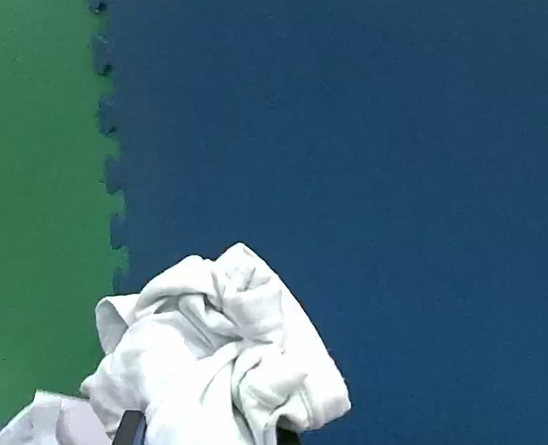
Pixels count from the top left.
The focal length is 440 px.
Looking at the spot at <511, 25> and the spot at <358, 436>, the one further back is the spot at <358, 436>.
Straight-line distance, the spot at <358, 436> to the spot at <292, 168>: 0.362m.
The direct distance between the spot at <314, 355> and the spot at <133, 56> works out to 0.437m.
Depth-wise, of the spot at <133, 56> and the spot at <314, 355>, the nearer is the spot at <314, 355>.
The spot at <199, 188> appears at a camera distance of 0.488m.
Seen from the camera, the spot at <292, 168> lies at a depth of 0.469m.
From the lens, the spot at <206, 38> is about 0.438m away.
